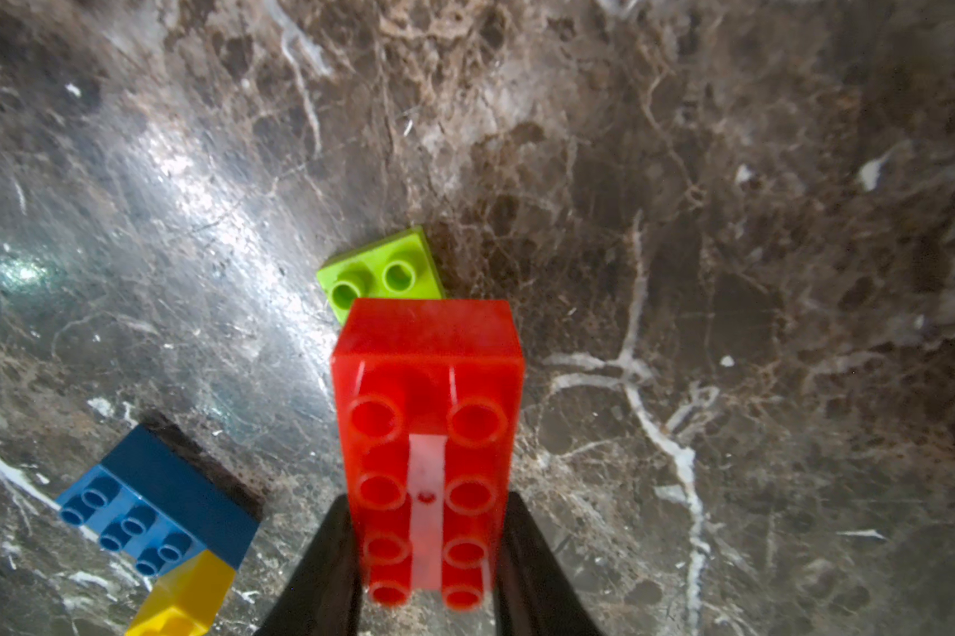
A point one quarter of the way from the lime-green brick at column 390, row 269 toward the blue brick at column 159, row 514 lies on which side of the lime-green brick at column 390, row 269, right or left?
Left.
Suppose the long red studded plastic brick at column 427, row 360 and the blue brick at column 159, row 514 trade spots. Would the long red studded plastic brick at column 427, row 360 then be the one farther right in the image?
No.
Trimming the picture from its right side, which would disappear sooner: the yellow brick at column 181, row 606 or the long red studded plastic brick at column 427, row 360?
The long red studded plastic brick.
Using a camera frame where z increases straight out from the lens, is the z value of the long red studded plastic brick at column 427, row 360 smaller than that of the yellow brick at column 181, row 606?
Yes.
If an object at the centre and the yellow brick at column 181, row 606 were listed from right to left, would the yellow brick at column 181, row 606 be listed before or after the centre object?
After.
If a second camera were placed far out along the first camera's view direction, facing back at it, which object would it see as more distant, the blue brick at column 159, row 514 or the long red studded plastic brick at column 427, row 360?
The long red studded plastic brick.
